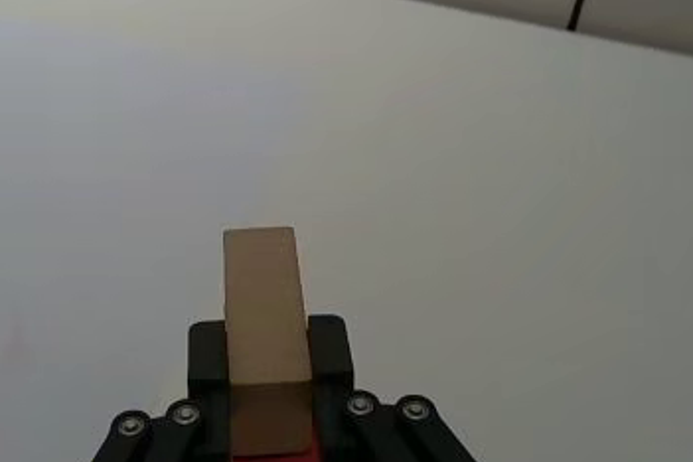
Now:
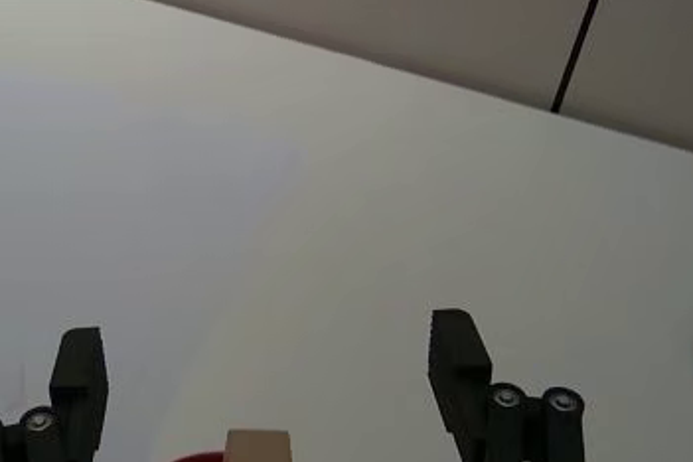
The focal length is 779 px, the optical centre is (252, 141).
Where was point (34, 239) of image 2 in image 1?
[22, 183]
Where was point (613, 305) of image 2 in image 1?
[654, 214]
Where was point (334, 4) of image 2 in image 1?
out of view
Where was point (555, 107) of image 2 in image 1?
[571, 25]
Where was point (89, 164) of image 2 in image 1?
[78, 106]
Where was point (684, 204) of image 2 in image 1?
out of view
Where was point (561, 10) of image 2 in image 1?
out of view
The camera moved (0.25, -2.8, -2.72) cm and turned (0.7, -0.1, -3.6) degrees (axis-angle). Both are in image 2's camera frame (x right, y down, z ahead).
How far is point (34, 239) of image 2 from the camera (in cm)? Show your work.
Match in image 1: (22, 183)
Lens distortion: small
Corrected for the turn = (22, 183) rotated by (-0.7, 0.1, 3.6) degrees = (21, 178)
Shift in y = 178 − 239 = -61 px
Pixels from centre = 178 − 141 = 37 px
Depth = (focal length × move down − pixels from centre × move ahead) / shift = (779 × (-2.8) − 37 × (-2.72)) / (-61) = (-2181.2 − (-100.64)) / (-61) = -2080.56 / (-61) = 34.1 cm
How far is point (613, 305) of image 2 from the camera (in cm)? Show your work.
Match in image 1: (654, 214)
Lens distortion: small
Corrected for the turn = (654, 214) rotated by (-0.7, 0.1, 3.6) degrees = (651, 249)
Shift in y = 249 − 305 = -56 px
Pixels from centre = 249 − 141 = 108 px
Depth = (focal length × move down − pixels from centre × move ahead) / shift = (779 × (-2.8) − 108 × (-2.72)) / (-56) = (-2181.2 − (-293.76)) / (-56) = -1887.44 / (-56) = 33.7 cm
